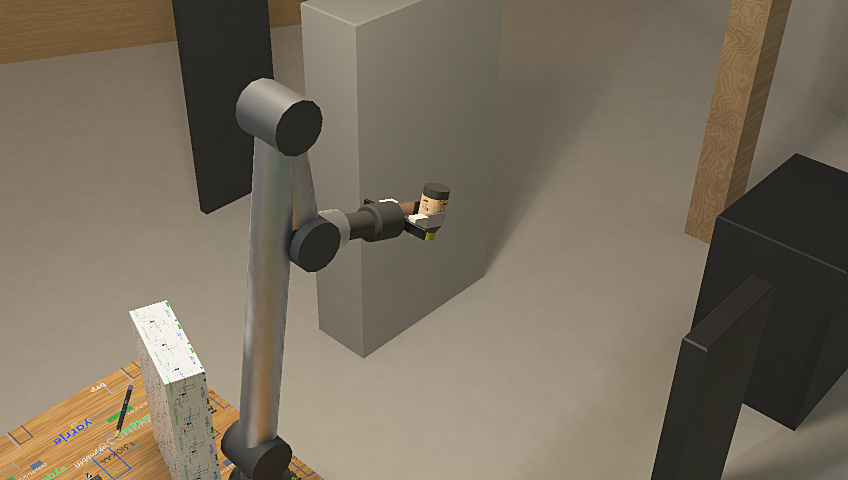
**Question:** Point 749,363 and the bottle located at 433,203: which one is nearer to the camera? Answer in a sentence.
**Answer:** Point 749,363 and the bottle located at 433,203 differ in depth, and the closer of them is the bottle located at 433,203.

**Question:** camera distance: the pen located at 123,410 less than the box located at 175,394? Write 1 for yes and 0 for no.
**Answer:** 0

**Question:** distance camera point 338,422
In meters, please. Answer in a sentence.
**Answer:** Relative to the camera, point 338,422 sits at a depth of 2.67 metres.

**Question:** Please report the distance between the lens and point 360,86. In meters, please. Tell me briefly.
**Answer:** The range from the camera to point 360,86 is 2.38 metres.

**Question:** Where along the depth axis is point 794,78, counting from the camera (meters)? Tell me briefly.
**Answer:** Measured from the camera, point 794,78 is 4.36 metres away.

